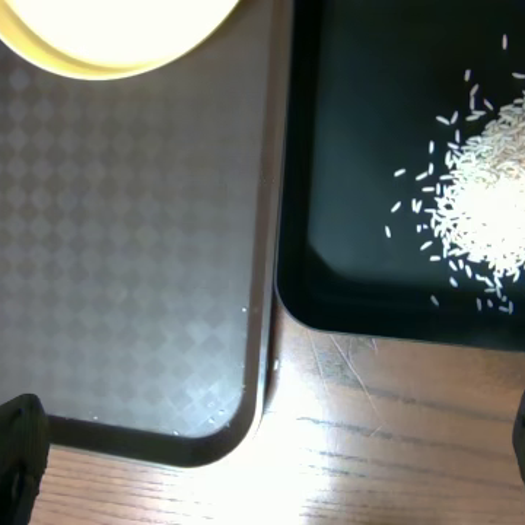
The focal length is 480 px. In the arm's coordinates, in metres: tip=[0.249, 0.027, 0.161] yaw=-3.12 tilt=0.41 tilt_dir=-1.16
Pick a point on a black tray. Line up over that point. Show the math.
Black tray: pixel (384, 53)
Where the gripper would land: (322, 310)
Offset right in the image: about 0.031 m
Offset up in the image: about 0.136 m
Image right, in the arm's axes = (cos(yaw), sin(yaw)) = (cos(-3.12), sin(-3.12)) = (-1.000, -0.022)
Image up, in the arm's axes = (-sin(yaw), cos(yaw)) = (0.022, -1.000)
Move = offset right * image right + offset up * image up = 0.031 * (-1.000, -0.022) + 0.136 * (0.022, -1.000) = (-0.028, -0.137) m
Goal = tip + move = (0.249, 0.027) + (-0.028, -0.137) = (0.221, -0.110) m
Distance to move = sqrt((-0.028)^2 + (-0.137)^2) = 0.140 m
Already lined up (within 0.02 m)? 0.140 >= 0.02, so no
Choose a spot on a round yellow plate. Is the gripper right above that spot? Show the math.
Round yellow plate: pixel (89, 38)
Where the gripper would land: (322, 310)
Offset right in the image: about -0.136 m
Offset up in the image: about 0.154 m
Image right, in the arm's axes = (cos(yaw), sin(yaw)) = (cos(-3.12), sin(-3.12)) = (-1.000, -0.022)
Image up, in the arm's axes = (-sin(yaw), cos(yaw)) = (0.022, -1.000)
Move = offset right * image right + offset up * image up = -0.136 * (-1.000, -0.022) + 0.154 * (0.022, -1.000) = (0.139, -0.151) m
Goal = tip + move = (0.249, 0.027) + (0.139, -0.151) = (0.388, -0.124) m
Distance to move = sqrt(0.139^2 + (-0.151)^2) = 0.205 m
Lined up (within 0.02 m)? 0.205 >= 0.02, so no
